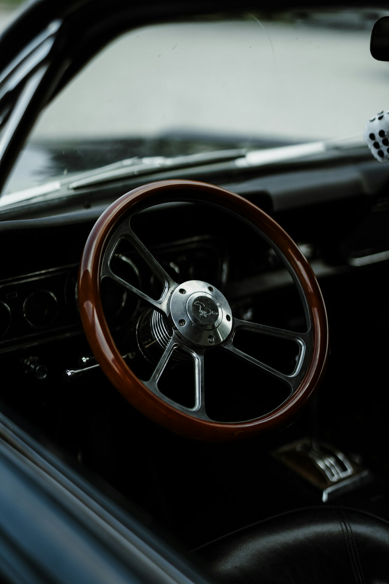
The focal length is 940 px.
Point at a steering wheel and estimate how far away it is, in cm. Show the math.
Location: (198, 316)
Edges: (100, 217), (296, 414)
Size in pixels = √((296 − 100)² + (414 − 217)²) = 278 px
Real size ≈ 35.8 cm
Depth = focal length × real size ÷ size in pixels = 940 × 35.8 ÷ 278 = 121.1 cm
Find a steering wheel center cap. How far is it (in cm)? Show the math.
Location: (200, 313)
Edges: (179, 284), (221, 342)
Size in pixels = √((221 − 179)² + (342 − 284)²) = 72 px
Real size ≈ 9.2 cm
Depth = focal length × real size ÷ size in pixels = 940 × 9.2 ÷ 72 = 120.1 cm
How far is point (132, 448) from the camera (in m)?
1.591
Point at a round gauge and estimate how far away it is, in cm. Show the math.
Location: (40, 308)
Edges: (33, 326), (48, 290)
Size in pixels = √((48 − 33)² + (326 − 290)²) = 39 px
Real size ≈ 5.7 cm
Depth = focal length × real size ÷ size in pixels = 940 × 5.7 ÷ 39 = 137.4 cm
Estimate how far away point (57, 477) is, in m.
0.885
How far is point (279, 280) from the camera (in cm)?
172.9
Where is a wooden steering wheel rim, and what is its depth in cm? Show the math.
Location: (113, 353)
Edges: (111, 204), (279, 427)
Size in pixels = √((279 − 111)² + (427 − 204)²) = 279 px
Real size ≈ 35.2 cm
Depth = focal length × real size ÷ size in pixels = 940 × 35.2 ÷ 279 = 118.6 cm
